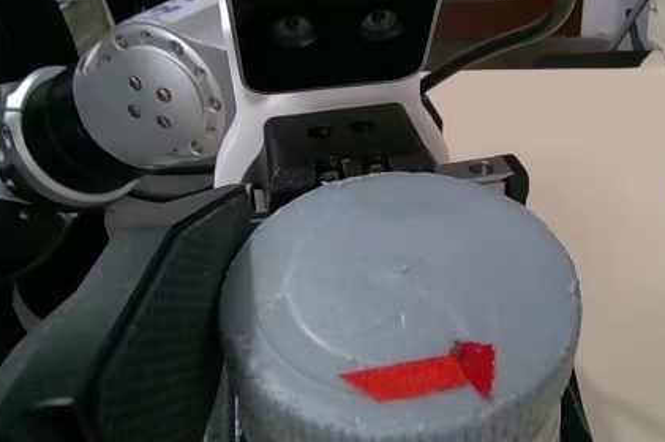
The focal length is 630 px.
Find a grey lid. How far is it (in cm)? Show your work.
Pixel: (376, 270)
Opposite edges: (221, 326), (578, 326)
Span in the image = 578 - 221 = 357 px
Real span: about 4.3 cm
Distance from the camera = focal length * real span / span in the image = 630 * 4.3 / 357 = 7.6 cm
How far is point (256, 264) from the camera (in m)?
0.08
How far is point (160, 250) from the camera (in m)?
0.07
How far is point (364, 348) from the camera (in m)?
0.07
